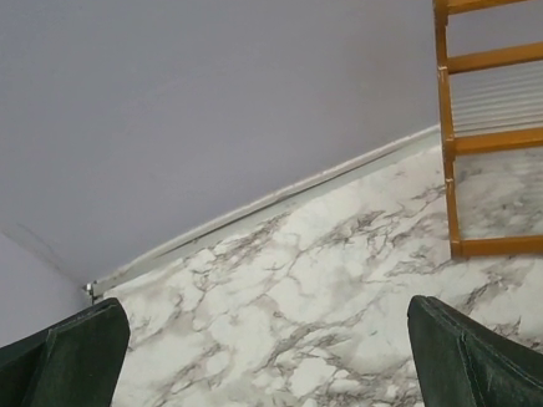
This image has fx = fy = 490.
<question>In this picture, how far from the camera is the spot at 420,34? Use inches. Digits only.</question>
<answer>24.6</answer>
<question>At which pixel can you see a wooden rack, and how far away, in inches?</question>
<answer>511,54, 21.5 in</answer>
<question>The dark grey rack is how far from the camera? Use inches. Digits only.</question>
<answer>no dark grey rack visible</answer>
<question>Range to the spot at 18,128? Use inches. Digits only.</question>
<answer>22.9</answer>
